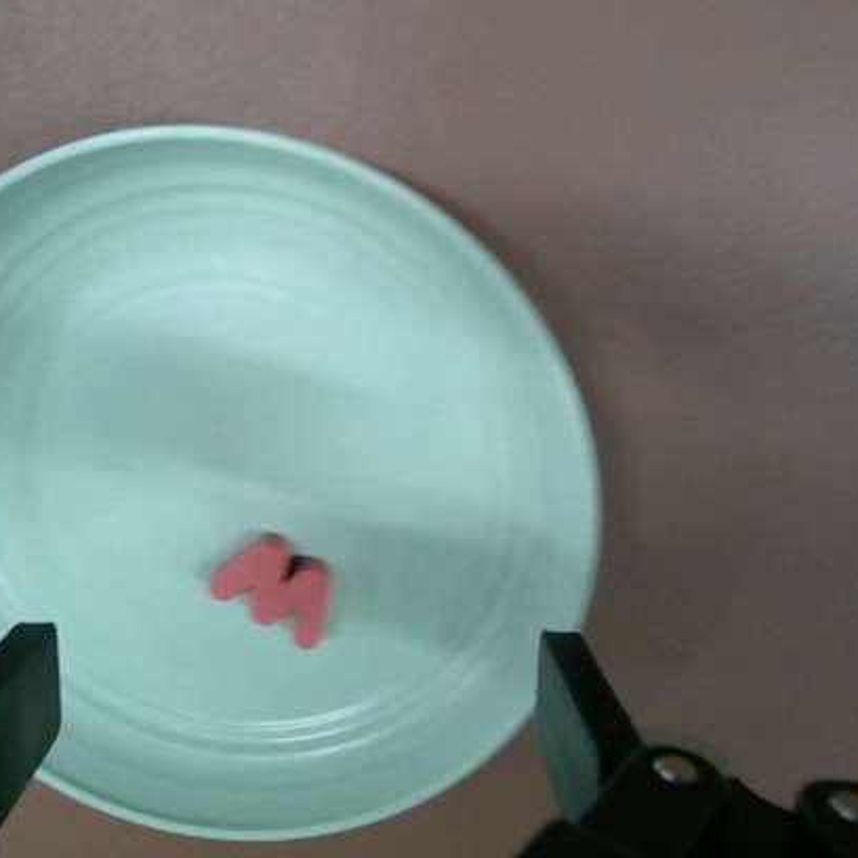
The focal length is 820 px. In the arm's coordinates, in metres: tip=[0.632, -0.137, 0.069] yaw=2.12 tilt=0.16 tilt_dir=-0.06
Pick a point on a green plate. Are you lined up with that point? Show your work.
Green plate: at (184, 341)
Spot straight below the gripper: (338, 525)
Gap right in the picture: about -0.042 m
Gap up in the picture: about 0.054 m
Picture right, in the arm's axes = (cos(yaw), sin(yaw)) = (cos(2.12), sin(2.12)) = (-0.522, 0.853)
Picture up, in the arm's axes = (-sin(yaw), cos(yaw)) = (-0.853, -0.522)
Move = gap right * picture right + gap up * picture up = -0.042 * (-0.522, 0.853) + 0.054 * (-0.853, -0.522) = (-0.024, -0.064) m
Goal = tip + move = (0.632, -0.137) + (-0.024, -0.064) = (0.608, -0.201) m
Length of the move = sqrt((-0.024)^2 + (-0.064)^2) = 0.068 m
Lined up (within 0.02 m)? 0.068 >= 0.02, so no
